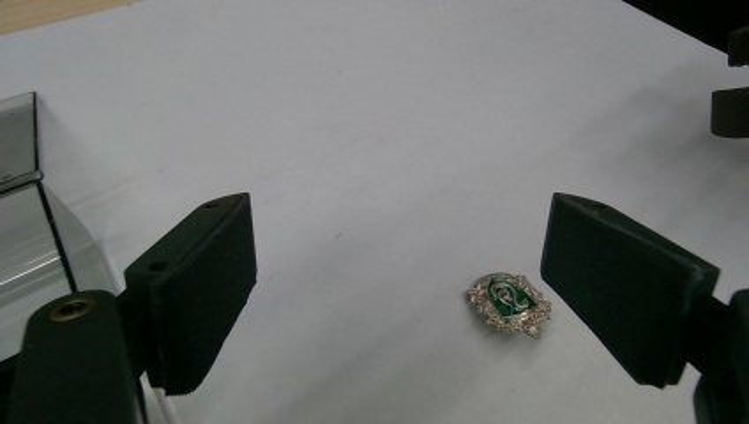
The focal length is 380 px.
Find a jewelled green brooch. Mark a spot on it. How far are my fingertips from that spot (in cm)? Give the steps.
Where the fingertips would meet: at (409, 234), depth ≈ 11.2 cm
Jewelled green brooch: at (506, 299), depth ≈ 18.0 cm
Ahead = object depth − fingertip depth = 18.0 − 11.2 = 6.8 cm
Right of the fingertips ≈ 5.2 cm
Down from the fingertips ≈ 3.5 cm
Straight-line distance = √(ahead² + right² + down²) = √(6.8² + 5.2² + 3.5²) = 9.2 cm
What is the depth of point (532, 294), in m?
0.184
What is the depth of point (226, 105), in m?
0.250
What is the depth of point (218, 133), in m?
0.235
